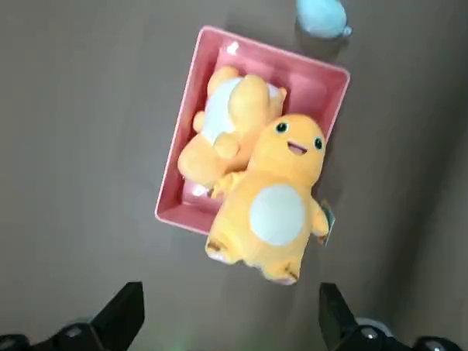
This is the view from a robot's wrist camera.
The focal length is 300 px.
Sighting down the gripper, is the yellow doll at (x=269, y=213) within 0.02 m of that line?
no
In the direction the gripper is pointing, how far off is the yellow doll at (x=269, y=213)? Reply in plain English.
Ignoring sideways offset, the yellow doll at (x=269, y=213) is ahead of the fingertips along the tool axis by 24.7 cm.
